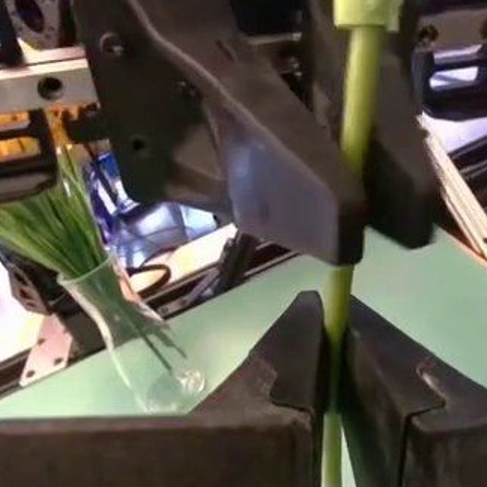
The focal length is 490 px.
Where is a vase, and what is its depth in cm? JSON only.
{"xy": [163, 378], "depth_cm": 41.9}
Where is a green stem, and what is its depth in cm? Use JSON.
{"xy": [366, 42], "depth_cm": 7.3}
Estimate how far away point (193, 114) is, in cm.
12.5
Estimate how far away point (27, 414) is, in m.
0.44
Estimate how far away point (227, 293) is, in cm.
48.9
